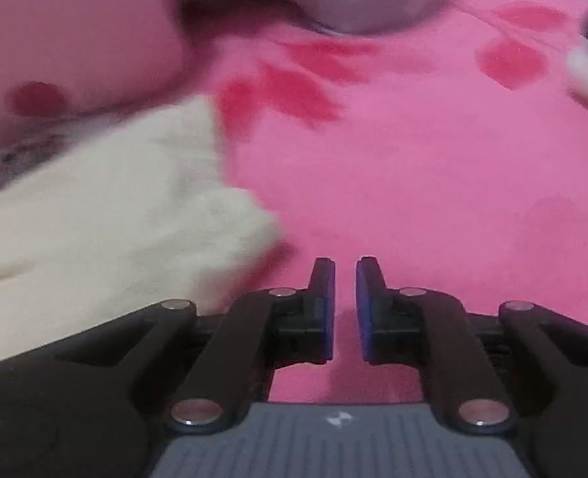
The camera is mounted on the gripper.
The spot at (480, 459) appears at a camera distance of 0.05 meters.
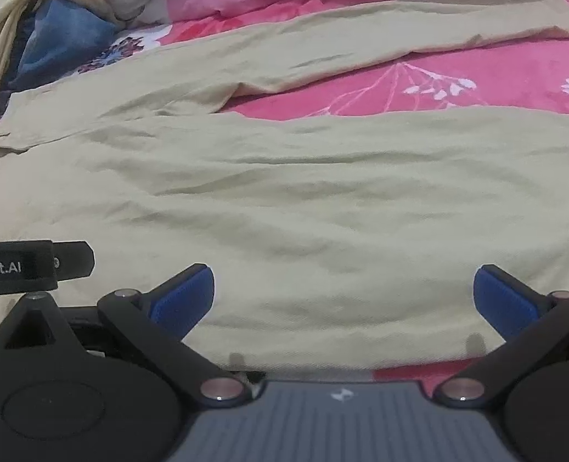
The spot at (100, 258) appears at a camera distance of 0.24 meters.
